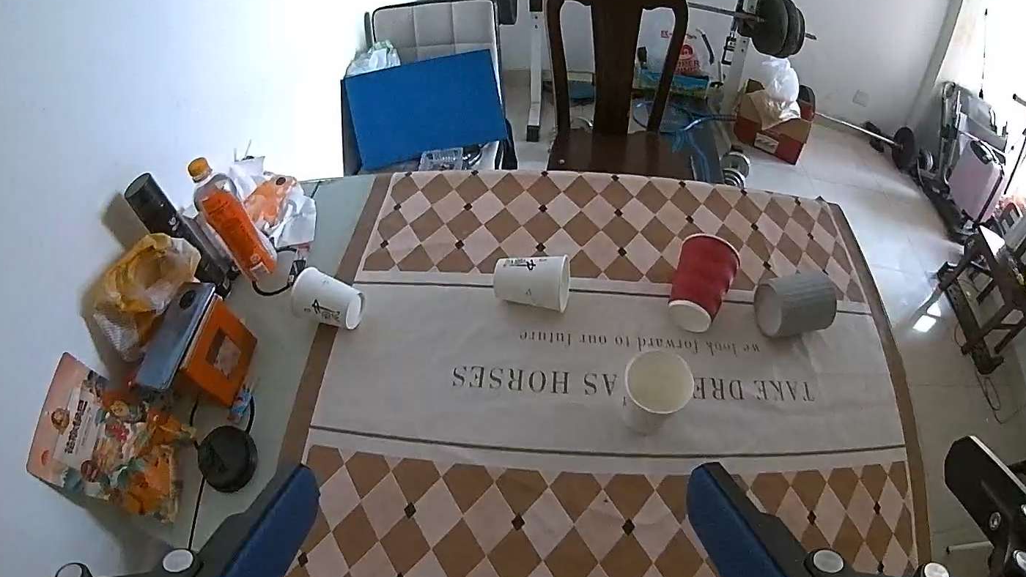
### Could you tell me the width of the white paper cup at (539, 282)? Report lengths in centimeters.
6.0 cm.

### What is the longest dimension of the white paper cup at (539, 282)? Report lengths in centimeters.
9.8 cm.

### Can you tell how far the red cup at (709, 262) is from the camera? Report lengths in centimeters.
53.6 cm.

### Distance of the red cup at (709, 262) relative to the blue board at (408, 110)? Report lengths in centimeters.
98.7 cm.

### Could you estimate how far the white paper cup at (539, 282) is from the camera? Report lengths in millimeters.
555 mm.

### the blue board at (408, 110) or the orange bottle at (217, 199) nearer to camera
The orange bottle.

